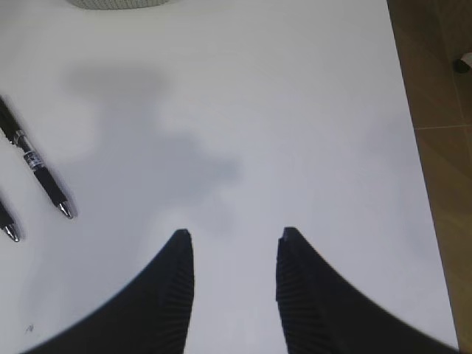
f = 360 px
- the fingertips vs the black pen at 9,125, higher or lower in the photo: lower
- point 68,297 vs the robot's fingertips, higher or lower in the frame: lower
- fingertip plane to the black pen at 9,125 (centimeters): 23.0
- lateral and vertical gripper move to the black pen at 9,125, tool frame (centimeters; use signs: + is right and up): (-20.5, -3.5)
